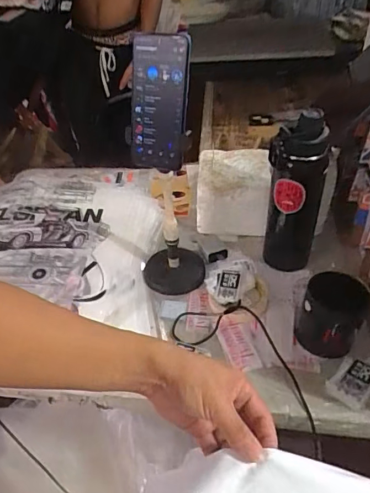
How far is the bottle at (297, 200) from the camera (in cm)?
70.3
